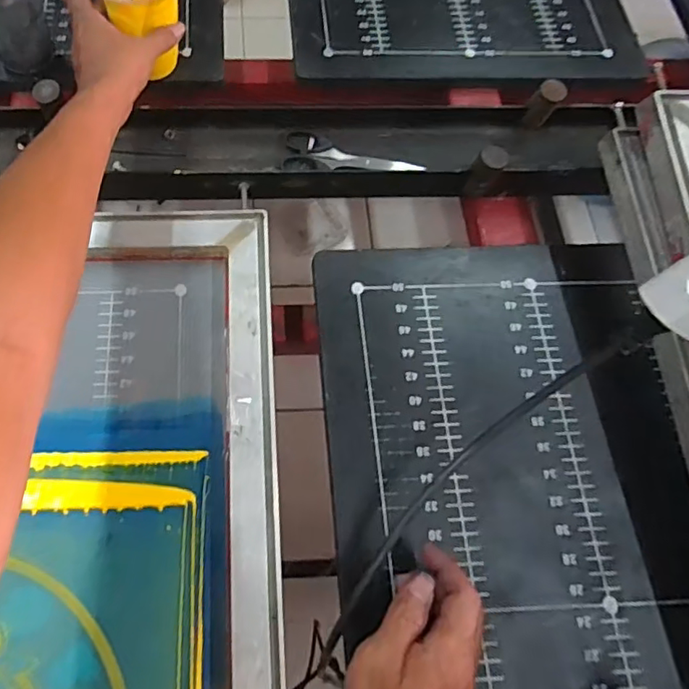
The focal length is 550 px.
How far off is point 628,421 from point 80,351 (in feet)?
1.572

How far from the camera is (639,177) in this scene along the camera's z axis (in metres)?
0.499

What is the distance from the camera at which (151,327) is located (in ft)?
1.510

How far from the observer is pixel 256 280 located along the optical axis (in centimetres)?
46.1

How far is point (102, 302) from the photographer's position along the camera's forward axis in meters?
0.456

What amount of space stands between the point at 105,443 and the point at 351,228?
1.154 metres

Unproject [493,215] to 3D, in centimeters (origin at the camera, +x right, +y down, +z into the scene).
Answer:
(14.8, -13.7, 58.5)

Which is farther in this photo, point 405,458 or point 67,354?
point 405,458

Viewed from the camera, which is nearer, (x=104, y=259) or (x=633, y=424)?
(x=104, y=259)

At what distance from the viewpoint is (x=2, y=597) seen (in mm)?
394

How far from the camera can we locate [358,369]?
1.616 ft

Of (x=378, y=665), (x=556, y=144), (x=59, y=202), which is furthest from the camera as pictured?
(x=556, y=144)

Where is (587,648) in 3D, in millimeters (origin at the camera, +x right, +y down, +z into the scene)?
(167, 209, 478)

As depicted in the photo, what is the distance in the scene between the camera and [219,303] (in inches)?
18.69

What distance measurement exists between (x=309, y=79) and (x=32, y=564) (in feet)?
1.702

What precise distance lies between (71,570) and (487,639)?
1.003ft

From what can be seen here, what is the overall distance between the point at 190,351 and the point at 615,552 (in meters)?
0.364

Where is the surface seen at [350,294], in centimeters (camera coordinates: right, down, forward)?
(0.2, -4.8, 50.5)

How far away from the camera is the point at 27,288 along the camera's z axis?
258mm

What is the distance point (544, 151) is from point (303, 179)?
0.834ft

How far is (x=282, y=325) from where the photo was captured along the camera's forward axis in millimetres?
533

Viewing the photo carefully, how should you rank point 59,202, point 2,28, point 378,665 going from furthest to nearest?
point 2,28, point 378,665, point 59,202

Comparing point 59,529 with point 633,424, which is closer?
point 59,529
